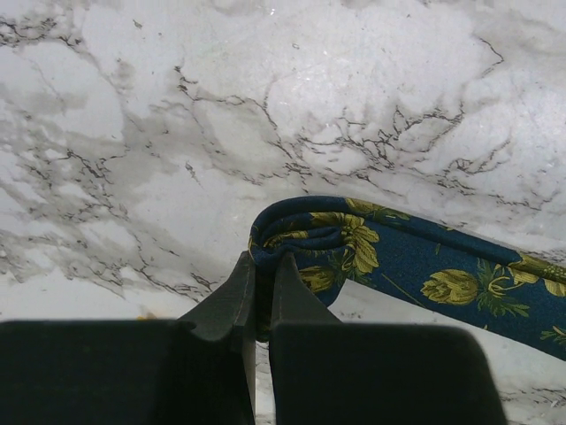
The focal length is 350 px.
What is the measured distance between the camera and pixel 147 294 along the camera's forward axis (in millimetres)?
226

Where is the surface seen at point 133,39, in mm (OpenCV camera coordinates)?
(-84, -98, 190)

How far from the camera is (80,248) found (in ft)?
0.76

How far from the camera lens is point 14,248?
9.72 inches

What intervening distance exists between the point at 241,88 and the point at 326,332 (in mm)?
169

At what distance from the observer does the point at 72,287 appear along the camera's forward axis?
9.51 inches

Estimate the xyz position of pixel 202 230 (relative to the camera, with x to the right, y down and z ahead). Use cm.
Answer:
(-4.9, 0.8, 20.5)

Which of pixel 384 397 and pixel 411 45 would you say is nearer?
pixel 384 397

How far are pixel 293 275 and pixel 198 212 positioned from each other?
10.6 centimetres

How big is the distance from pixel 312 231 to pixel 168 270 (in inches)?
4.21

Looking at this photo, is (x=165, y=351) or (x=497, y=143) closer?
(x=165, y=351)

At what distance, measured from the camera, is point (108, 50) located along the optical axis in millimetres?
195

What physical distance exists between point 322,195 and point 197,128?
7.8 centimetres

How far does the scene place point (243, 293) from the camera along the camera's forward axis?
98 millimetres

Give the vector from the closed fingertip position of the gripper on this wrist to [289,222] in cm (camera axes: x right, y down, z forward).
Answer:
(0.8, -1.6, 0.7)

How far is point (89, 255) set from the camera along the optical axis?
0.23 m

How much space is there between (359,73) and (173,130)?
0.10 m

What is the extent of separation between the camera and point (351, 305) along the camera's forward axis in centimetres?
19.3

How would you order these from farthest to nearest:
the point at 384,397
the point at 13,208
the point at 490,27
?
the point at 13,208 → the point at 490,27 → the point at 384,397

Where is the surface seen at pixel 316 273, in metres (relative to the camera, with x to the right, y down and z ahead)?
(0.014, 0.025, 0.155)

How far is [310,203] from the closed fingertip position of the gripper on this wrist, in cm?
3.4

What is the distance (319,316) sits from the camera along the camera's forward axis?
3.20 inches

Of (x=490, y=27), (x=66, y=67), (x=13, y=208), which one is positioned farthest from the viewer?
(x=13, y=208)

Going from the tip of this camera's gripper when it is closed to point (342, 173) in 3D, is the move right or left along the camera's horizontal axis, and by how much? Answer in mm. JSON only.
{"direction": "right", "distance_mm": 36}

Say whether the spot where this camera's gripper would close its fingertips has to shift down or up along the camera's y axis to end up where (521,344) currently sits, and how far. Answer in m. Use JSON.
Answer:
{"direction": "down", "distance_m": 0.046}

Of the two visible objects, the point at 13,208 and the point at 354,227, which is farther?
the point at 13,208

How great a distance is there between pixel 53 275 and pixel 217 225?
137mm
